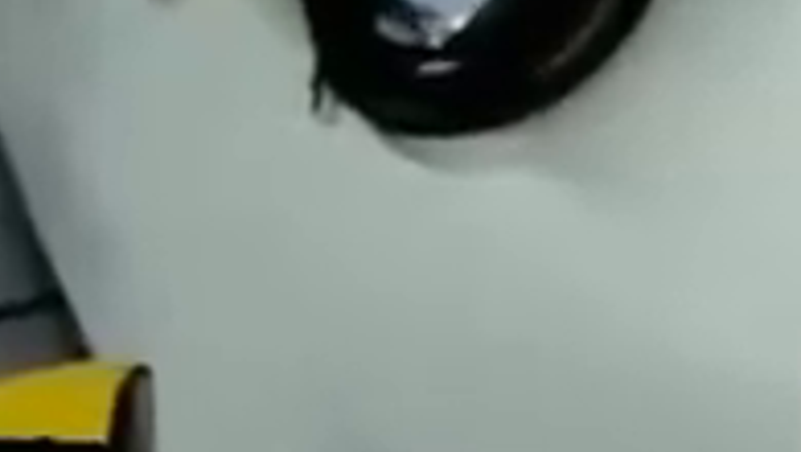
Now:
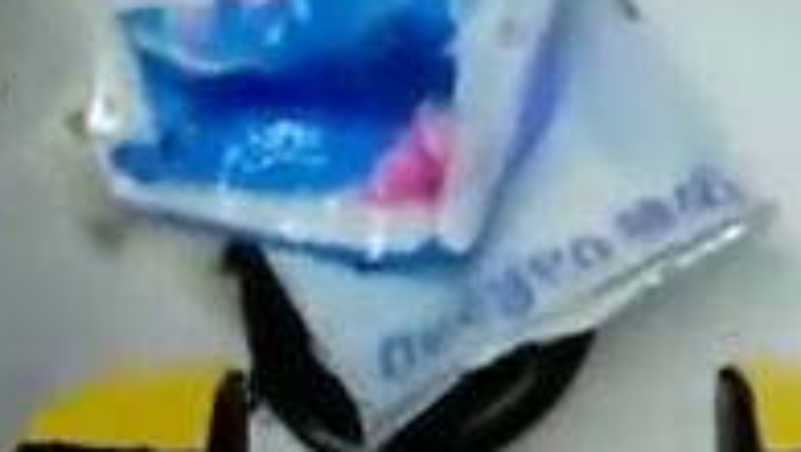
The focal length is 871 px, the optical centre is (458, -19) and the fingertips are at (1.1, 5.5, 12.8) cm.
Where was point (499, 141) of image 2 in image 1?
out of view
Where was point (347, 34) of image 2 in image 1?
out of view
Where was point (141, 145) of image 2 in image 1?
out of view
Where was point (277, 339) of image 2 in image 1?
[338, 19]
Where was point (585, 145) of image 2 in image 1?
out of view
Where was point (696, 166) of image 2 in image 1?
out of view
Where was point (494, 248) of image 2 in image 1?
out of view
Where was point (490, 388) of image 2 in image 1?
[562, 15]
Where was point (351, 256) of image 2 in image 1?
out of view
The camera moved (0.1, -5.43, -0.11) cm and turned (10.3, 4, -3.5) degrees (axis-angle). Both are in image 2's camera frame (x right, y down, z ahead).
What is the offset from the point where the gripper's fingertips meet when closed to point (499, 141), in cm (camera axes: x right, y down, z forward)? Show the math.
Same point in image 1: out of view, so can't triangulate
Depth ≈ 21.1 cm
Right of the camera = (x - centre x) × depth / focal length = (499 - 458) × 21.1 / 871 = 1.0 cm
Down from the camera = (y - centre y) × depth / focal length = (141 - (-19)) × 21.1 / 871 = 3.9 cm
Offset = (right, down, depth) - fingertips = (1.0, 3.9, 21.1) - (1.1, 5.5, 12.8) = (-0.1, -1.6, 8.3) cm
Between the fingers? no
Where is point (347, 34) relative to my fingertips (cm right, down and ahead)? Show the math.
Same point in image 1: out of view, so can't triangulate
Depth ≈ 23.0 cm
Right of the camera = (x - centre x) × depth / focal length = (347 - 458) × 23.0 / 871 = -2.9 cm
Down from the camera = (y - centre y) × depth / focal length = (34 - (-19)) × 23.0 / 871 = 1.4 cm
Offset = (right, down, depth) - fingertips = (-2.9, 1.4, 23.0) - (1.1, 5.5, 12.8) = (-4.0, -4.1, 10.2) cm
Between the fingers? no
